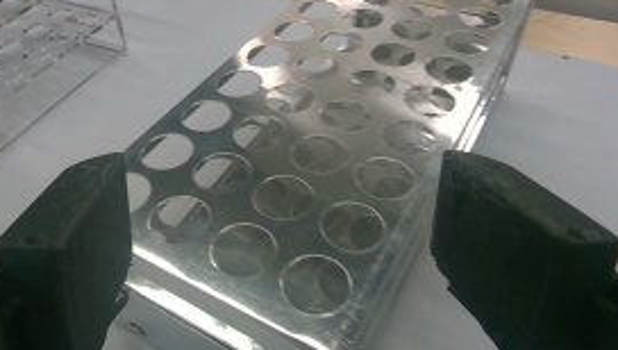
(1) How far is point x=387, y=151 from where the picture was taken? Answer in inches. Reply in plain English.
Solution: 6.8 inches or so.
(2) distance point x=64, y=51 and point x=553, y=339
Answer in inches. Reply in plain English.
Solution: About 12.3 inches.
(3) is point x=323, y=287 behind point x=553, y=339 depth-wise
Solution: yes
